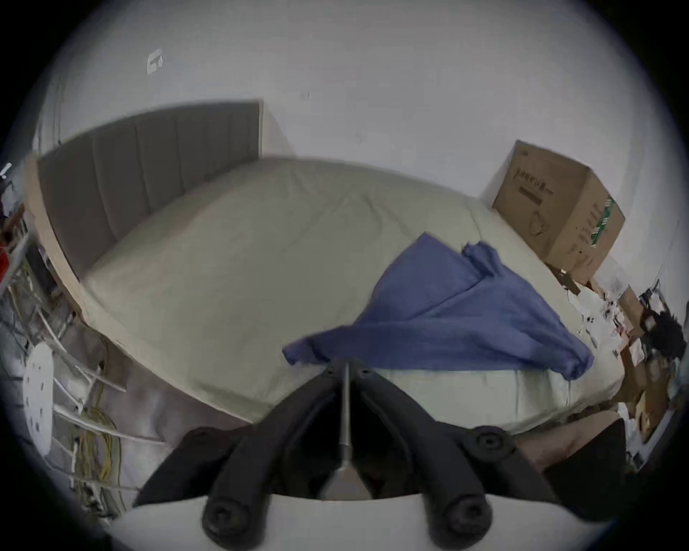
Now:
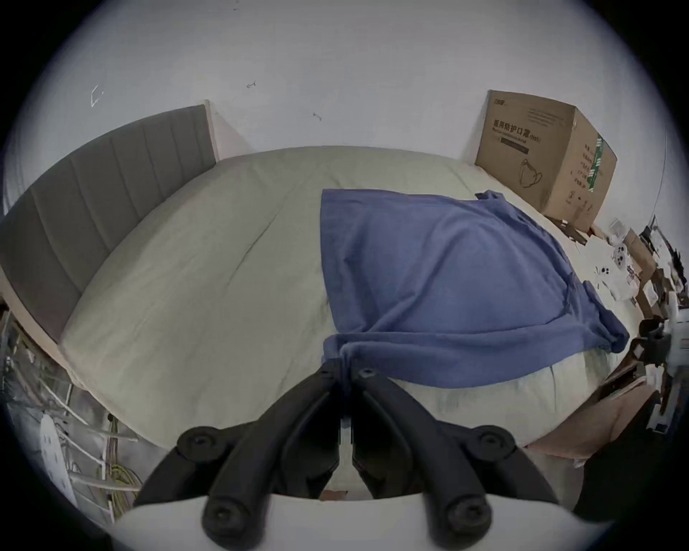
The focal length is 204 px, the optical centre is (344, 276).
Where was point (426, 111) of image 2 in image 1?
[455, 152]
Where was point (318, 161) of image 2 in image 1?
[354, 181]
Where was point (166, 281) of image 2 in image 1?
[222, 252]
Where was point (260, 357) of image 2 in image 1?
[309, 320]
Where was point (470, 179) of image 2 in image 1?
[483, 222]
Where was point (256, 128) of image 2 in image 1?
[302, 136]
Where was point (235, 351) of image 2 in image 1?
[289, 313]
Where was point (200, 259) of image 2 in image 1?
[255, 242]
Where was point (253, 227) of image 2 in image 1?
[302, 227]
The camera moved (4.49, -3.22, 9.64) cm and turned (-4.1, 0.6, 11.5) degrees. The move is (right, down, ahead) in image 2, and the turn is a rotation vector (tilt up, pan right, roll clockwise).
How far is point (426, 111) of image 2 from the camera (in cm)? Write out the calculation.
Match in image 1: (455, 152)
Lens distortion: too large to triangulate
Depth by eye ≈ 77.7 cm
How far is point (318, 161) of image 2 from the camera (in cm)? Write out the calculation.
Match in image 1: (354, 181)
Lens distortion: too large to triangulate
Depth by eye ≈ 67.8 cm
